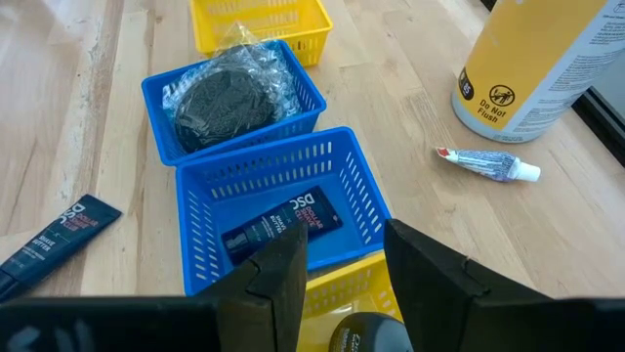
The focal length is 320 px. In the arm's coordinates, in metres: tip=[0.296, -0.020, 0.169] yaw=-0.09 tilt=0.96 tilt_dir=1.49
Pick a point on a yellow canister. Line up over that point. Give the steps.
Yellow canister: pixel (550, 43)
Going straight down, the gripper lands at: (330, 321)
Offset right in the picture ≈ 0.175 m
Offset up in the picture ≈ 0.179 m
Picture right, in the arm's axes = (cos(yaw), sin(yaw)) = (cos(-0.09), sin(-0.09)) = (0.996, -0.090)
Picture up, in the arm's axes = (-sin(yaw), cos(yaw)) = (0.090, 0.996)
Move = offset right × picture right + offset up × picture up = 0.175 × (0.996, -0.090) + 0.179 × (0.090, 0.996) = (0.190, 0.163) m
Target = tip + move = (0.296, -0.020) + (0.190, 0.163) = (0.486, 0.143) m
Length of the move = √(0.190² + 0.163²) = 0.250 m
Already lined up (within 0.02 m)? 0.250 ≥ 0.02, so no
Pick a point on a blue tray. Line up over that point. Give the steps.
Blue tray: pixel (235, 184)
Going straight down, the gripper lands at: (330, 321)
Offset right in the picture ≈ -0.083 m
Offset up in the picture ≈ 0.112 m
Picture right, in the arm's axes = (cos(yaw), sin(yaw)) = (cos(-0.09), sin(-0.09)) = (0.996, -0.090)
Picture up, in the arm's axes = (-sin(yaw), cos(yaw)) = (0.090, 0.996)
Move = offset right × picture right + offset up × picture up = -0.083 × (0.996, -0.090) + 0.112 × (0.090, 0.996) = (-0.073, 0.119) m
Target = tip + move = (0.296, -0.020) + (-0.073, 0.119) = (0.223, 0.099) m
Length of the move = √((-0.073)² + 0.119²) = 0.140 m
Already lined up (within 0.02 m)? 0.140 ≥ 0.02, so no
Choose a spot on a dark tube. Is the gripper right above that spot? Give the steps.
Dark tube: pixel (63, 238)
Going straight down, the gripper lands at: (330, 321)
Offset right in the picture ≈ -0.226 m
Offset up in the picture ≈ 0.062 m
Picture right, in the arm's axes = (cos(yaw), sin(yaw)) = (cos(-0.09), sin(-0.09)) = (0.996, -0.090)
Picture up, in the arm's axes = (-sin(yaw), cos(yaw)) = (0.090, 0.996)
Move = offset right × picture right + offset up × picture up = -0.226 × (0.996, -0.090) + 0.062 × (0.090, 0.996) = (-0.220, 0.082) m
Target = tip + move = (0.296, -0.020) + (-0.220, 0.082) = (0.076, 0.062) m
Length of the move = √((-0.220)² + 0.082²) = 0.235 m
Lined up (within 0.02 m)? 0.235 ≥ 0.02, so no
